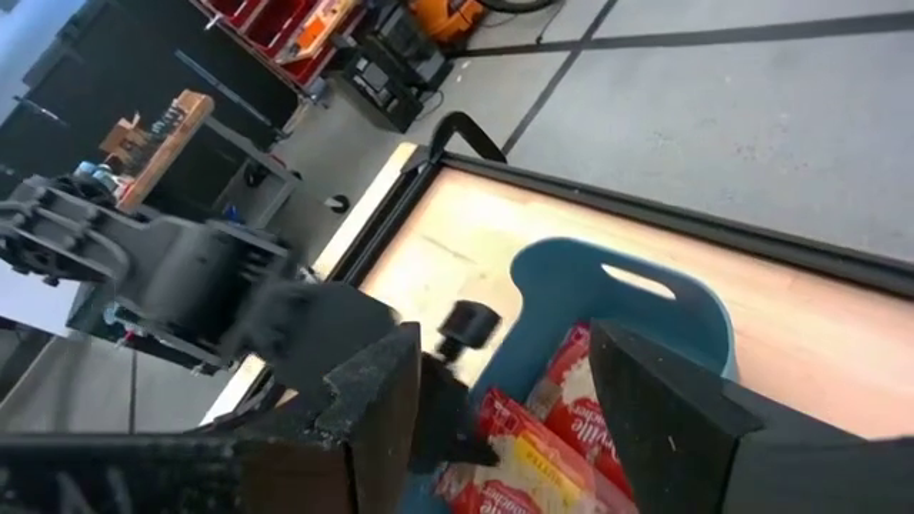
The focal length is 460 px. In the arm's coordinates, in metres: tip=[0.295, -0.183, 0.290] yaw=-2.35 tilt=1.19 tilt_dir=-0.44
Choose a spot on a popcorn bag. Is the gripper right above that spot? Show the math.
Popcorn bag: at (563, 404)
Going straight down, the gripper lands: below the picture
Error right in the picture ~ -0.120 m
Error up in the picture ~ 0.105 m
Picture right, in the arm's axes = (cos(yaw), sin(yaw)) = (cos(-2.35), sin(-2.35)) = (-0.703, -0.711)
Picture up, in the arm's axes = (-sin(yaw), cos(yaw)) = (0.711, -0.703)
Move = error right * picture right + error up * picture up = -0.120 * (-0.703, -0.711) + 0.105 * (0.711, -0.703) = (0.159, 0.012) m
Goal = tip + move = (0.295, -0.183) + (0.159, 0.012) = (0.454, -0.171) m
Distance to move = sqrt(0.159**2 + 0.012**2) = 0.159 m
Lined up (within 0.02 m)? 0.159 >= 0.02, so no
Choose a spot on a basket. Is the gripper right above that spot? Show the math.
Basket: at (581, 280)
Going straight down, the gripper lands: below the picture
Error right in the picture ~ -0.063 m
Error up in the picture ~ 0.182 m
Picture right, in the arm's axes = (cos(yaw), sin(yaw)) = (cos(-2.35), sin(-2.35)) = (-0.703, -0.711)
Picture up, in the arm's axes = (-sin(yaw), cos(yaw)) = (0.711, -0.703)
Move = error right * picture right + error up * picture up = -0.063 * (-0.703, -0.711) + 0.182 * (0.711, -0.703) = (0.174, -0.083) m
Goal = tip + move = (0.295, -0.183) + (0.174, -0.083) = (0.469, -0.266) m
Distance to move = sqrt(0.174**2 + (-0.083)**2) = 0.193 m
Lined up (within 0.02 m)? 0.193 >= 0.02, so no
